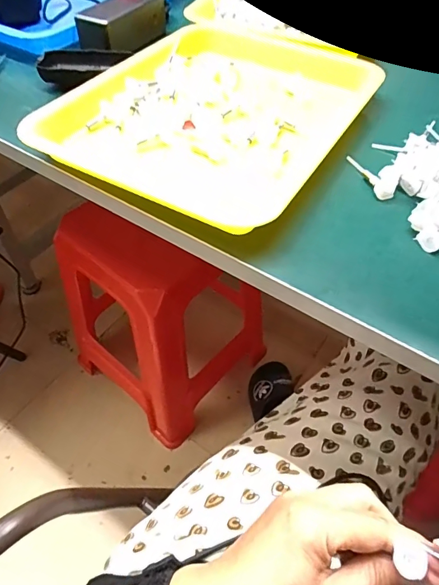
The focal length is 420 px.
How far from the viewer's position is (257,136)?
0.428 meters

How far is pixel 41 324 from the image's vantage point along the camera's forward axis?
1.184 meters

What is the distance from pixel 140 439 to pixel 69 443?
0.165m

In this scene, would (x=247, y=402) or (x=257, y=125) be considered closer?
(x=257, y=125)

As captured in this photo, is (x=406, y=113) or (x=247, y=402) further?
(x=247, y=402)

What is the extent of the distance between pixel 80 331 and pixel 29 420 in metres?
0.268

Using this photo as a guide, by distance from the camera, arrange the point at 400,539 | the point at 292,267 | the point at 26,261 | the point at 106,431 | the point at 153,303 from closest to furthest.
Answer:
the point at 400,539
the point at 292,267
the point at 153,303
the point at 106,431
the point at 26,261

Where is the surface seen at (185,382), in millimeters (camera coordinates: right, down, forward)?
(-69, 179, 845)

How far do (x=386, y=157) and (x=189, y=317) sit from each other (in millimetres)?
671

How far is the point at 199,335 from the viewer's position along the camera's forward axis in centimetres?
103.5

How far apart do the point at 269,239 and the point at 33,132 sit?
240 millimetres

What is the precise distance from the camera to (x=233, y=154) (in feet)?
1.336

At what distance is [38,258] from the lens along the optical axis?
4.008 feet

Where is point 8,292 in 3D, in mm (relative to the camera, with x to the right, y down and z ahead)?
(-624, 1, 1255)

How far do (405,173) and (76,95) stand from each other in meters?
0.324

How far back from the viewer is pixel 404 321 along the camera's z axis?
296 millimetres

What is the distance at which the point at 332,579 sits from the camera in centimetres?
22.9

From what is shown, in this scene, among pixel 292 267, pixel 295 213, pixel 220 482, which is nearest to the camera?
pixel 292 267

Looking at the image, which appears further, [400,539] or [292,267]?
[292,267]

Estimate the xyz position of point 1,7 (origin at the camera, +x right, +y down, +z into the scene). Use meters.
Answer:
(-0.301, -0.394, 0.586)

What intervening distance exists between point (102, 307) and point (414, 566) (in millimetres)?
953

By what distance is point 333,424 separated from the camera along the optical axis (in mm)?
459

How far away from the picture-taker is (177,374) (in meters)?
0.819
